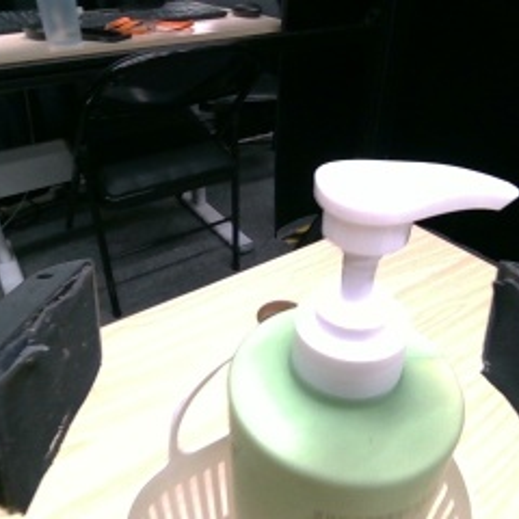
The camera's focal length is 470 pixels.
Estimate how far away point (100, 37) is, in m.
1.10
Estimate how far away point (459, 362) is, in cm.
41.1
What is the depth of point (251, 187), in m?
2.09
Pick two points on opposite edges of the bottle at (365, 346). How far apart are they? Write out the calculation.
Physical size ≈ 6.8 cm
Opposite edges: (263, 322), (448, 366)
Apparent size = sqrt((448 - 263)^2 + (366 - 322)^2) = 190 px
